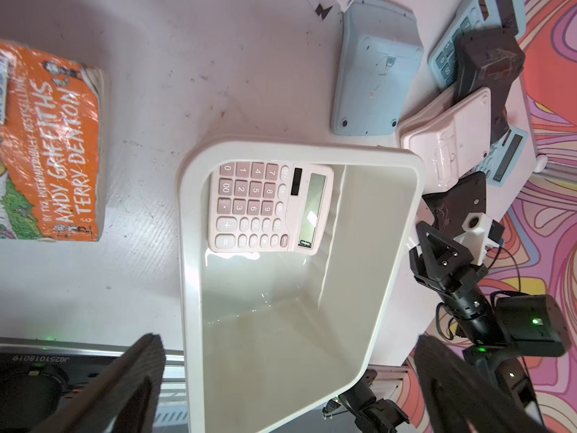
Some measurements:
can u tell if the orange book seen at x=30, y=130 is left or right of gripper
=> Left.
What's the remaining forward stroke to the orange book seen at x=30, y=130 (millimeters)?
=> 101 mm.
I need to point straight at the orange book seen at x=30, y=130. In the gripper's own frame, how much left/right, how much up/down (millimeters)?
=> 177 mm left and 62 mm up.
